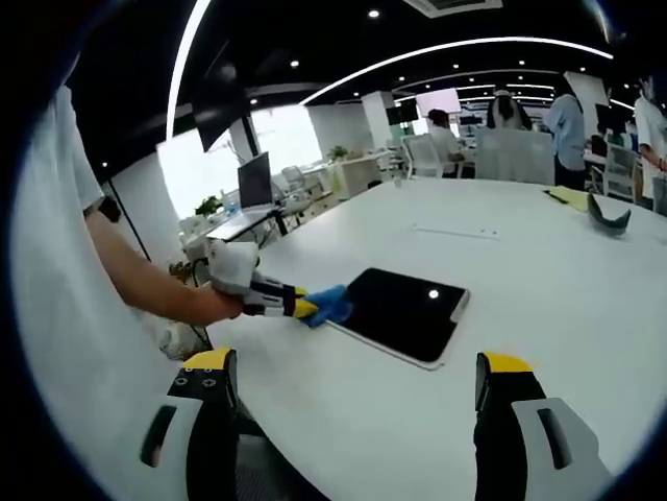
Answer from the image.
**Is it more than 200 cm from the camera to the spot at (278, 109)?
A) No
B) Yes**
B

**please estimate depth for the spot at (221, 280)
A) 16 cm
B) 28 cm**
B

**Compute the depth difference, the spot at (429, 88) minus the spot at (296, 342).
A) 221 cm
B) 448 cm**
B

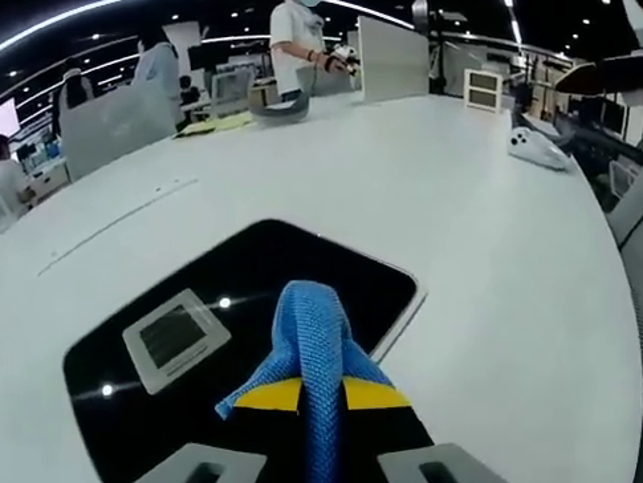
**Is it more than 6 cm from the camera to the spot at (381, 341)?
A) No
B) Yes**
B

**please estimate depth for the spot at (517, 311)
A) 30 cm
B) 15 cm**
B

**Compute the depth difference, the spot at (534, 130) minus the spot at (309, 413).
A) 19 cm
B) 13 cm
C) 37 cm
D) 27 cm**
C

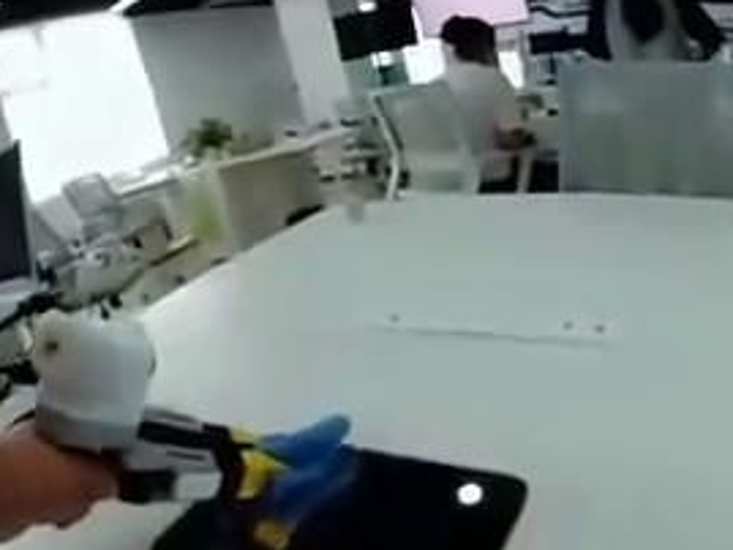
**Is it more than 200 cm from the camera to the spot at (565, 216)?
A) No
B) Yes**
A

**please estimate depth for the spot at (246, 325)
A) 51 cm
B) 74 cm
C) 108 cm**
B

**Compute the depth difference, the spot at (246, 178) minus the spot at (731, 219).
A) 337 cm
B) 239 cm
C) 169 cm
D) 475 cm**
A

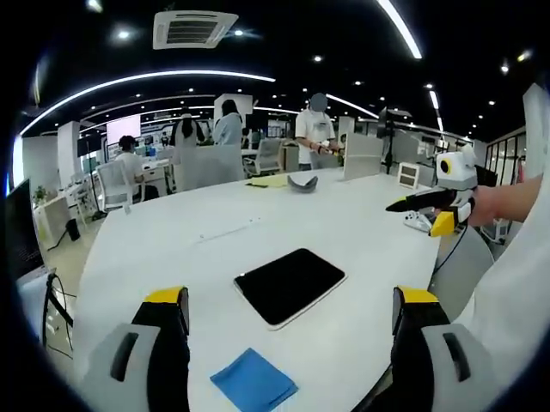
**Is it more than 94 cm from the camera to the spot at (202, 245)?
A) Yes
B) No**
B

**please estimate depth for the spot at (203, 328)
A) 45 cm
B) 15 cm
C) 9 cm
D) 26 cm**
D

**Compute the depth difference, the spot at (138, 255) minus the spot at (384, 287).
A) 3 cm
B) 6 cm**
B

